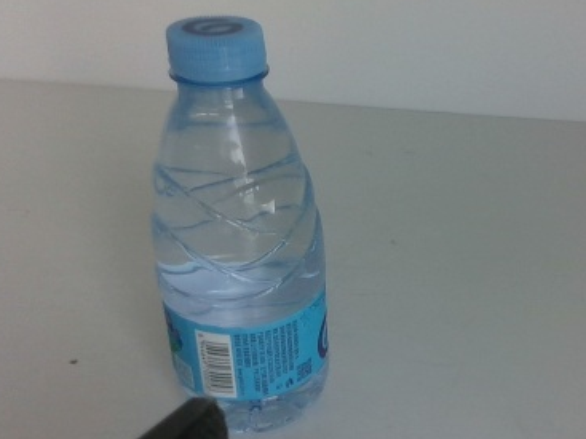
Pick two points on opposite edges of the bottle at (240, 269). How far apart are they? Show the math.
Actual size: about 16.2 cm
Edges: (212, 17), (259, 429)
Size in the image = sqrt((259 - 212)^2 + (429 - 17)^2) = 415 px
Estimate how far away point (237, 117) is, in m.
0.238
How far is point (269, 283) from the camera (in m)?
0.267
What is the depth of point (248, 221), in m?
0.253
